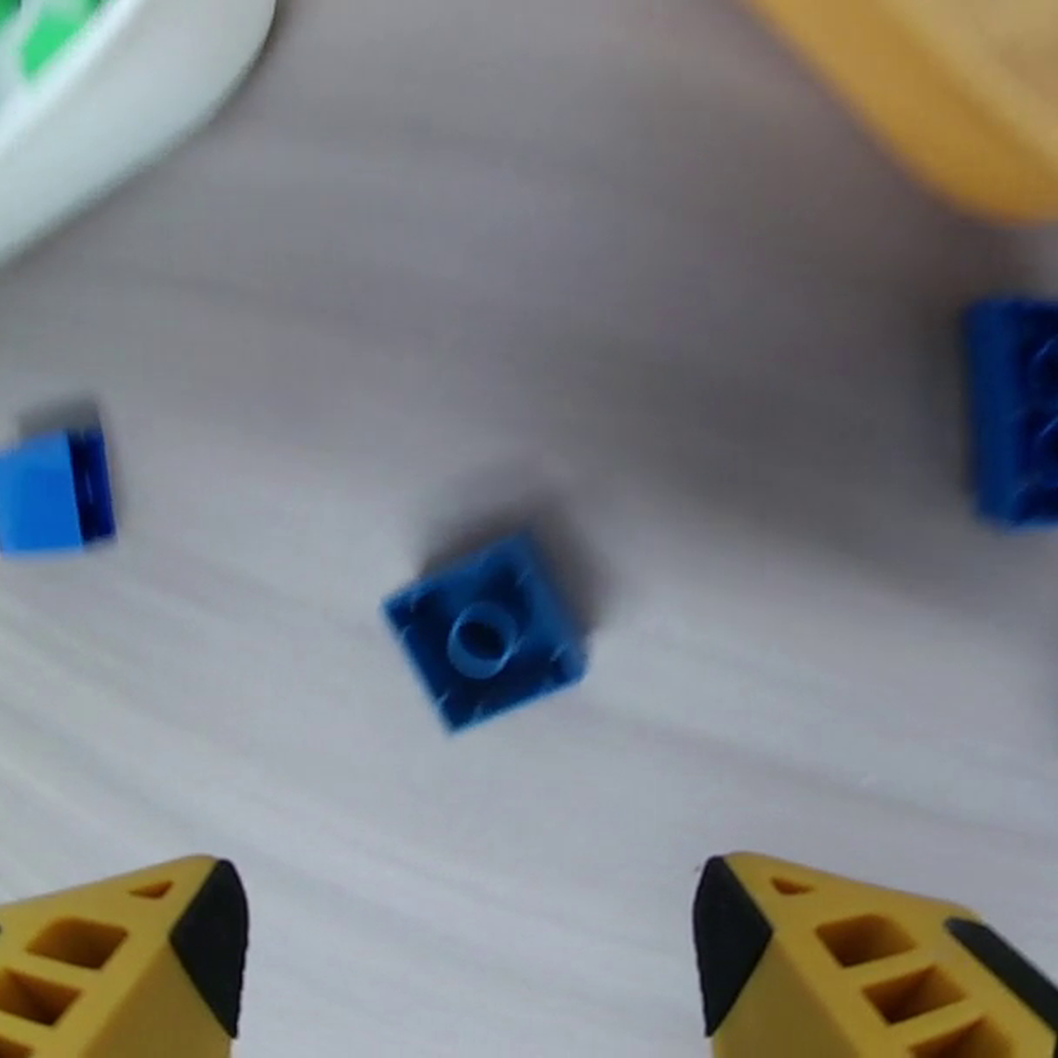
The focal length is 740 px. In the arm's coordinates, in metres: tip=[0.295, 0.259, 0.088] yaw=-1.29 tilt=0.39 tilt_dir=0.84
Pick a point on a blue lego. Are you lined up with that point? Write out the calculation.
Blue lego: at (489, 634)
Spot straight below the gripper: (568, 701)
Error right in the image: about -0.015 m
Error up in the image: about 0.021 m
Image right, in the arm's axes = (cos(yaw), sin(yaw)) = (cos(-1.29), sin(-1.29)) = (0.277, -0.961)
Image up, in the arm's axes = (-sin(yaw), cos(yaw)) = (0.961, 0.277)
Move = error right * image right + error up * image up = -0.015 * (0.277, -0.961) + 0.021 * (0.961, 0.277) = (0.016, 0.020) m
Target = tip + move = (0.295, 0.259) + (0.016, 0.020) = (0.311, 0.279) m
Length of the move = sqrt(0.016^2 + 0.020^2) = 0.026 m
Lined up (within 0.02 m)? 0.026 >= 0.02, so no
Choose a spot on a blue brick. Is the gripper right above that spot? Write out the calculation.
Blue brick: at (1041, 387)
Spot straight below the gripper: (568, 701)
Error right in the image: about 0.102 m
Error up in the image: about 0.074 m
Image right, in the arm's axes = (cos(yaw), sin(yaw)) = (cos(-1.29), sin(-1.29)) = (0.277, -0.961)
Image up, in the arm's axes = (-sin(yaw), cos(yaw)) = (0.961, 0.277)
Move = error right * image right + error up * image up = 0.102 * (0.277, -0.961) + 0.074 * (0.961, 0.277) = (0.099, -0.078) m
Target = tip + move = (0.295, 0.259) + (0.099, -0.078) = (0.394, 0.181) m
Length of the move = sqrt(0.099^2 + (-0.078)^2) = 0.126 m
Lined up (within 0.02 m)? 0.126 >= 0.02, so no
